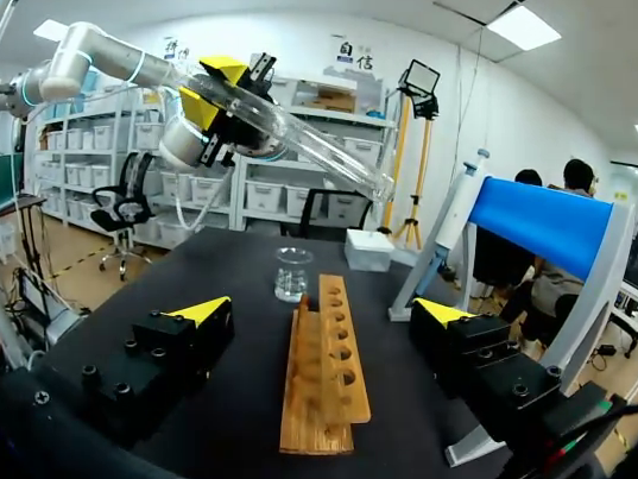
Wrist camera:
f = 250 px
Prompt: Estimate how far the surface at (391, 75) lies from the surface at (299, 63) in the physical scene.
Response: ~0.93 metres.

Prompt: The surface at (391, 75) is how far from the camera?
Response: ~2.03 metres.

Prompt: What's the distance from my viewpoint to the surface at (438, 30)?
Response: ~1.69 metres.

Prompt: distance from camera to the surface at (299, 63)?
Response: ~2.01 metres.

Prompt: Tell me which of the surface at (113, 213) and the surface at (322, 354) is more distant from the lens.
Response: The surface at (113, 213).

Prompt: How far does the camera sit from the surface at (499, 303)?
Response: ~1.93 metres.

